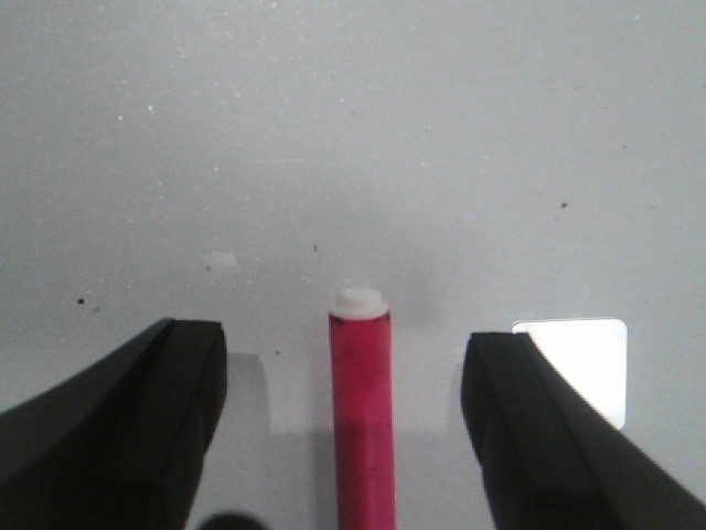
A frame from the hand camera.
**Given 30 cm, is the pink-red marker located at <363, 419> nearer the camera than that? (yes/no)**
yes

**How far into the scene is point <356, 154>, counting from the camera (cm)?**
14.6 cm or so.

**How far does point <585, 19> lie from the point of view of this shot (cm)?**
14.6 cm, roughly.

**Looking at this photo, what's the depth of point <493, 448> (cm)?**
9.1 cm, roughly.

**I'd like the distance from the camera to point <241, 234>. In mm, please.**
146 mm or so.

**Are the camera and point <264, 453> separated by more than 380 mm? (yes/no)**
no

